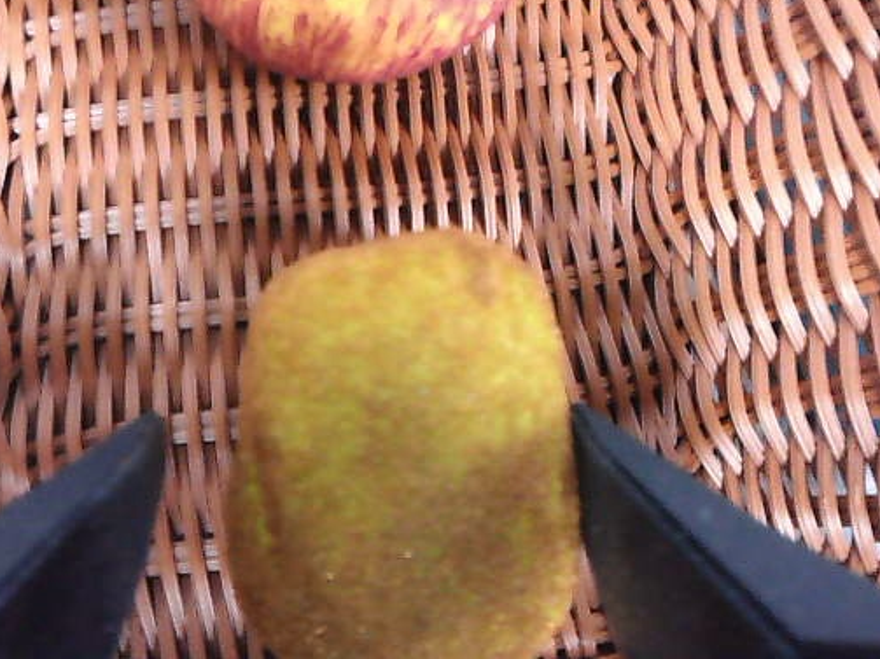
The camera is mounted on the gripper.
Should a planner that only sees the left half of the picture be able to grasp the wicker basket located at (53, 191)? yes
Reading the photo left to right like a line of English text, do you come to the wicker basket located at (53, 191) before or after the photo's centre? before
